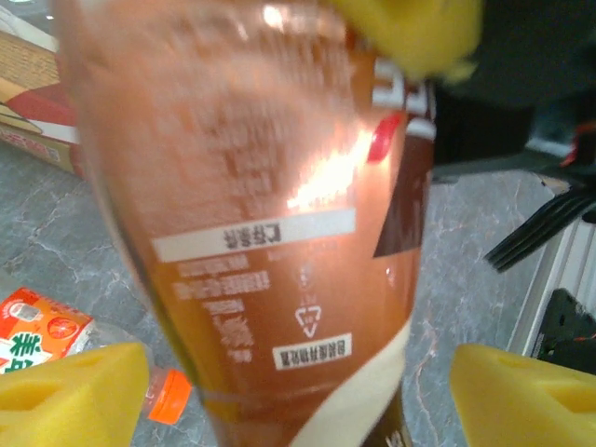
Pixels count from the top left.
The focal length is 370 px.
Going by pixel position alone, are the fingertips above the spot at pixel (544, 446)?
Yes
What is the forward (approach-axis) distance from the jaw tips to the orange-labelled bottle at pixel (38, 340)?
7.0 cm
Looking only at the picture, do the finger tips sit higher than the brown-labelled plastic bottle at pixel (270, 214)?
No
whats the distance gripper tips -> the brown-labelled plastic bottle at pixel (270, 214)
5.9 cm
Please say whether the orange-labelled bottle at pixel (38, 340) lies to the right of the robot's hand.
No
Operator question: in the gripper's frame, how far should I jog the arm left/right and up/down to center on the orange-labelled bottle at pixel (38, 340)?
13.3 cm to the left and 6.2 cm down
